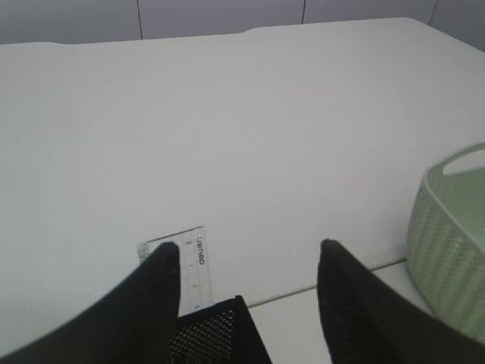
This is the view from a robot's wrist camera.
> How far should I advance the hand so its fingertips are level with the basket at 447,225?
~11.7 cm
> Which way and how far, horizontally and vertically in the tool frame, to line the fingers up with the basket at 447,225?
Right: 13.1 cm, down: 5.0 cm
